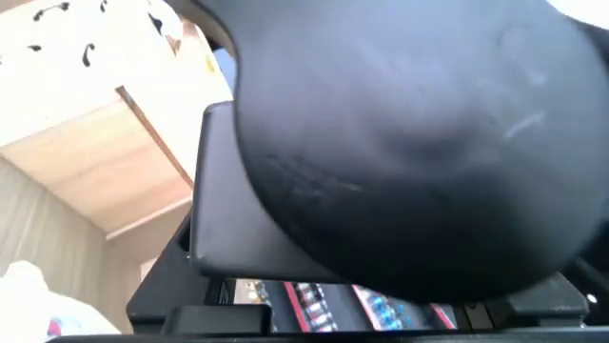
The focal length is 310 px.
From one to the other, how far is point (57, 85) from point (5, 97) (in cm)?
9.6

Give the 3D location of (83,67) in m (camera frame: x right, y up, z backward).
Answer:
(-0.416, 0.194, -0.579)

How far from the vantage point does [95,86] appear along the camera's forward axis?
570mm

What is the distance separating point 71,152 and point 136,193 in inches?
6.41

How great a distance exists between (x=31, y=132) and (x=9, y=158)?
0.06m

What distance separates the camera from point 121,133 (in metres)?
0.64

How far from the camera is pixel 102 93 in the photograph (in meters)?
0.58

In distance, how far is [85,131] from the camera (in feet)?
2.02

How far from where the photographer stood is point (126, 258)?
31.29 inches

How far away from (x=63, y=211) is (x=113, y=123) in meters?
0.22

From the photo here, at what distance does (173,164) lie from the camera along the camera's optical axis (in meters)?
0.73

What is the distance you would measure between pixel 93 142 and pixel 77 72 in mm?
141

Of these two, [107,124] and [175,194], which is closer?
[107,124]

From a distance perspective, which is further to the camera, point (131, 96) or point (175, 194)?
point (175, 194)

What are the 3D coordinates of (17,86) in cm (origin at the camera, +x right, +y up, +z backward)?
(-54.4, 15.9, -58.3)

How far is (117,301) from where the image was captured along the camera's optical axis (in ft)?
2.26

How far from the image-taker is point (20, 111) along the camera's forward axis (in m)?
0.56

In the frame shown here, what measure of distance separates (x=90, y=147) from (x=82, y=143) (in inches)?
0.65

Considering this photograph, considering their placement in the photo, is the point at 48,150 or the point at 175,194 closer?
the point at 48,150

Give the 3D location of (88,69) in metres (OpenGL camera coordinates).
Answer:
(-0.395, 0.185, -0.564)

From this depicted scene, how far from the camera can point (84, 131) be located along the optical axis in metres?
0.61
